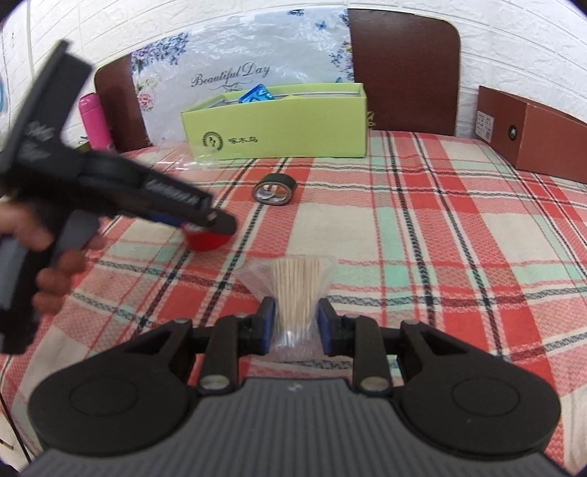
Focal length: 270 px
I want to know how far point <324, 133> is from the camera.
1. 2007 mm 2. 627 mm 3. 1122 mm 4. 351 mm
4
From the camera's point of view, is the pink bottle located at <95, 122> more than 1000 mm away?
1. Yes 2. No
2
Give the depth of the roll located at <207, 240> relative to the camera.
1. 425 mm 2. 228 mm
2
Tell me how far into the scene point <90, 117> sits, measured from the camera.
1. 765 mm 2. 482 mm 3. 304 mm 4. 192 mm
2
